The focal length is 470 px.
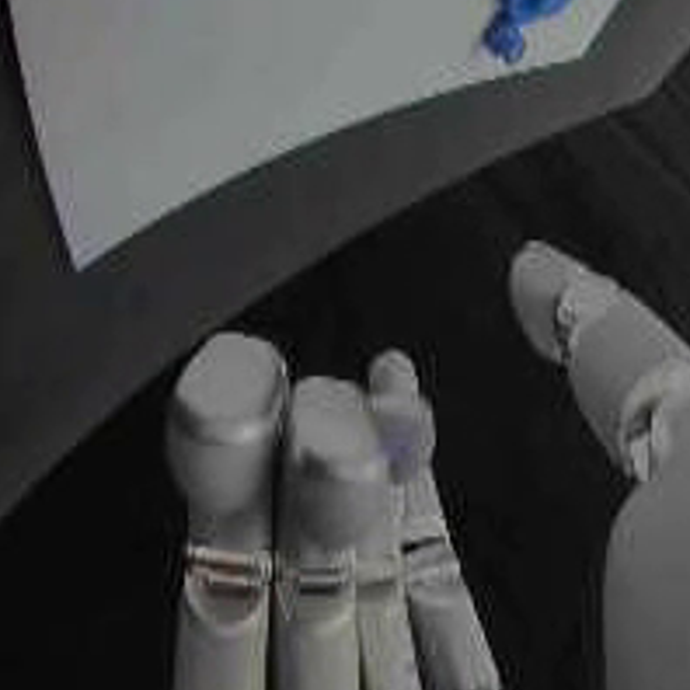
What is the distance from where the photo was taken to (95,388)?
9.69 inches

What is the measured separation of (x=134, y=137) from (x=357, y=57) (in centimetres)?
10.3

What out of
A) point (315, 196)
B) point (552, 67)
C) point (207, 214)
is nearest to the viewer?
point (207, 214)

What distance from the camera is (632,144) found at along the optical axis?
3.912 ft

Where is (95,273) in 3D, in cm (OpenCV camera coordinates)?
(-11.0, -2.7, 20.1)

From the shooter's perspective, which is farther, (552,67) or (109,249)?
(552,67)

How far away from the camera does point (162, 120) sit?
16.6 centimetres

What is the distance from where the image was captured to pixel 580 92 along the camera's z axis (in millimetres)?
453

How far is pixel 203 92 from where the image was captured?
17.1 centimetres

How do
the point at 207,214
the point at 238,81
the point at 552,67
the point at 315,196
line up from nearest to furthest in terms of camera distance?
1. the point at 238,81
2. the point at 207,214
3. the point at 315,196
4. the point at 552,67

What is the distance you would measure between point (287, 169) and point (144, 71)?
0.112m

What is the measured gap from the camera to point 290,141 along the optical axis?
0.225 metres

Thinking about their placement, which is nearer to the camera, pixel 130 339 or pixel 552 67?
pixel 130 339

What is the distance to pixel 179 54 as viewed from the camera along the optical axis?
0.494ft

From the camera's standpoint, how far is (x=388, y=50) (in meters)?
0.219

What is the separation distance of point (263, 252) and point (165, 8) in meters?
0.161

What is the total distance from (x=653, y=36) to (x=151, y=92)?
562mm

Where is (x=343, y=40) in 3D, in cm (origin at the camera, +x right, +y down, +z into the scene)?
(-0.7, -10.6, 19.6)

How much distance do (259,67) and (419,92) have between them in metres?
0.115

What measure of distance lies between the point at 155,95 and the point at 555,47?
29.7 cm

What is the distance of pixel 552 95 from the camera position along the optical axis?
41.7 centimetres

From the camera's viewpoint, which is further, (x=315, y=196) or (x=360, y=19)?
(x=315, y=196)

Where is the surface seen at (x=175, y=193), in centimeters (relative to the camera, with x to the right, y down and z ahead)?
(-7.3, -5.1, 19.8)
